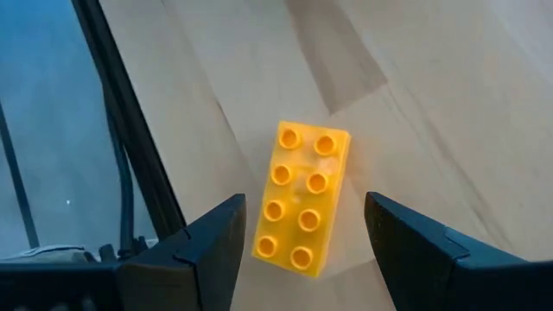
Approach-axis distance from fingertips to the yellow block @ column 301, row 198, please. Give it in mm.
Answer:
9 mm.
